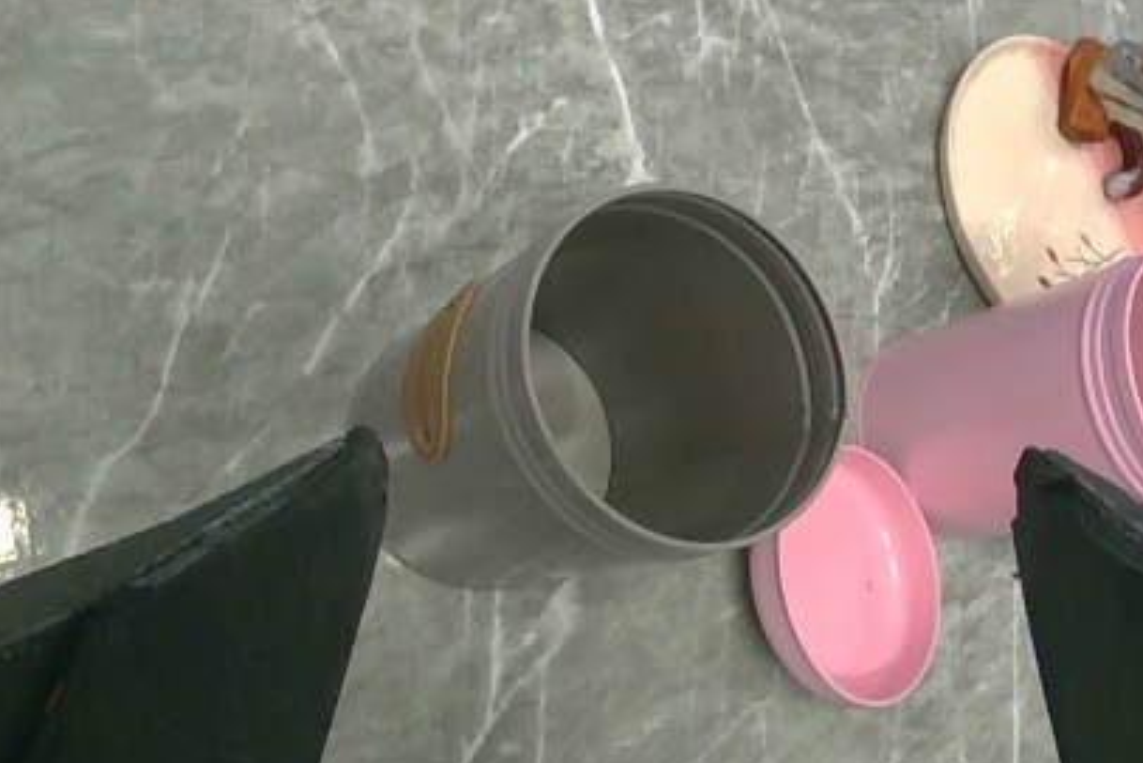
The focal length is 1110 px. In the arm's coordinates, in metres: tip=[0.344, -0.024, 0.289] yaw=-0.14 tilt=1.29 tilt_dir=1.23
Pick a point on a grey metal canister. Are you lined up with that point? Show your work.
Grey metal canister: at (626, 398)
Where the gripper would land if lowered vertically: (260, 617)
Gap right in the picture ≈ 0.120 m
Gap up in the picture ≈ 0.091 m
Picture right, in the arm's axes = (cos(yaw), sin(yaw)) = (cos(-0.14), sin(-0.14)) = (0.990, -0.140)
Picture up, in the arm's axes = (-sin(yaw), cos(yaw)) = (0.140, 0.990)
Move = gap right × picture right + gap up × picture up = 0.120 × (0.990, -0.140) + 0.091 × (0.140, 0.990) = (0.132, 0.073) m
Goal = tip + move = (0.344, -0.024) + (0.132, 0.073) = (0.476, 0.049) m
Distance to move = √(0.132² + 0.073²) = 0.151 m
Lined up (within 0.02 m)? 0.151 ≥ 0.02, so no
